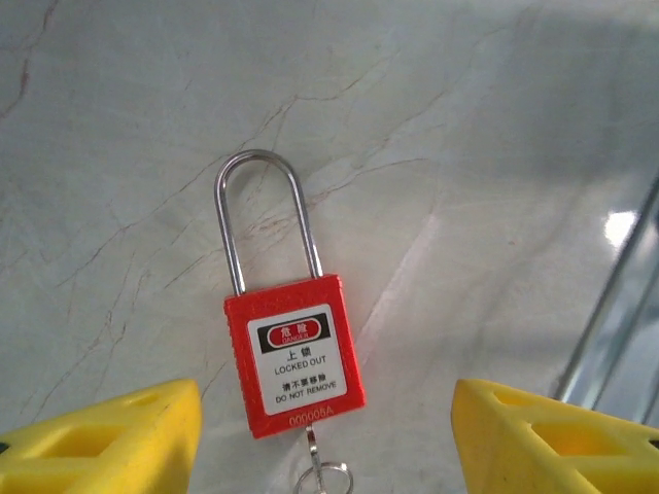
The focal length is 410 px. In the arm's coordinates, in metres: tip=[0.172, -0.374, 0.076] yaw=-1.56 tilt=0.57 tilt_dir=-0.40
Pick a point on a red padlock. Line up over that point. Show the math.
Red padlock: pixel (293, 355)
Where the gripper would land: (297, 366)
Gap right in the image ≈ -0.001 m
Gap up in the image ≈ 0.004 m
Image right, in the arm's axes = (cos(yaw), sin(yaw)) = (cos(-1.56), sin(-1.56)) = (0.011, -1.000)
Image up, in the arm's axes = (-sin(yaw), cos(yaw)) = (1.000, 0.011)
Move = gap right * image right + gap up * image up = -0.001 * (0.011, -1.000) + 0.004 * (1.000, 0.011) = (0.004, 0.001) m
Goal = tip + move = (0.172, -0.374) + (0.004, 0.001) = (0.176, -0.373) m
Length of the move = sqrt(0.004^2 + 0.001^2) = 0.004 m
Already lined up (within 0.02 m)? 0.004 < 0.02, so yes
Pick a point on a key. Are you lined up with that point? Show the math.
Key: pixel (317, 465)
Where the gripper would land: (297, 366)
Gap right in the image ≈ 0.012 m
Gap up in the image ≈ -0.042 m
Image right, in the arm's axes = (cos(yaw), sin(yaw)) = (cos(-1.56), sin(-1.56)) = (0.011, -1.000)
Image up, in the arm's axes = (-sin(yaw), cos(yaw)) = (1.000, 0.011)
Move = gap right * image right + gap up * image up = 0.012 * (0.011, -1.000) + (-0.042) * (1.000, 0.011) = (-0.042, -0.012) m
Goal = tip + move = (0.172, -0.374) + (-0.042, -0.012) = (0.130, -0.386) m
Length of the move = sqrt((-0.042)^2 + (-0.012)^2) = 0.044 m
Lined up (within 0.02 m)? 0.044 >= 0.02, so no
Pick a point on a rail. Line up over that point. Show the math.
Rail: pixel (619, 309)
Where the gripper would land: (297, 366)
Gap right in the image ≈ 0.154 m
Gap up in the image ≈ 0.011 m
Image right, in the arm's axes = (cos(yaw), sin(yaw)) = (cos(-1.56), sin(-1.56)) = (0.011, -1.000)
Image up, in the arm's axes = (-sin(yaw), cos(yaw)) = (1.000, 0.011)
Move = gap right * image right + gap up * image up = 0.154 * (0.011, -1.000) + 0.011 * (1.000, 0.011) = (0.013, -0.154) m
Goal = tip + move = (0.172, -0.374) + (0.013, -0.154) = (0.185, -0.528) m
Length of the move = sqrt(0.013^2 + (-0.154)^2) = 0.155 m
Already lined up (within 0.02 m)? 0.155 >= 0.02, so no
